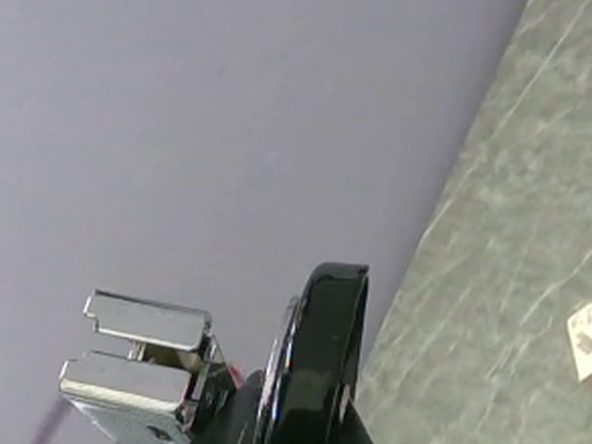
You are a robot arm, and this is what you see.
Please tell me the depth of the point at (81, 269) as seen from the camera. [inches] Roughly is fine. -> 31 in.
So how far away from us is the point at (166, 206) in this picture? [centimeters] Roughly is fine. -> Roughly 81 cm from the viewpoint.
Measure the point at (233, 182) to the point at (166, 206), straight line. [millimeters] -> About 73 mm, straight-line.
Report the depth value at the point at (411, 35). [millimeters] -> About 857 mm from the camera.
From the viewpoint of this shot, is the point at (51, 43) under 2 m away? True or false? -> true
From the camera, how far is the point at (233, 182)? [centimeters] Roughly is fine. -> Looks like 83 cm.
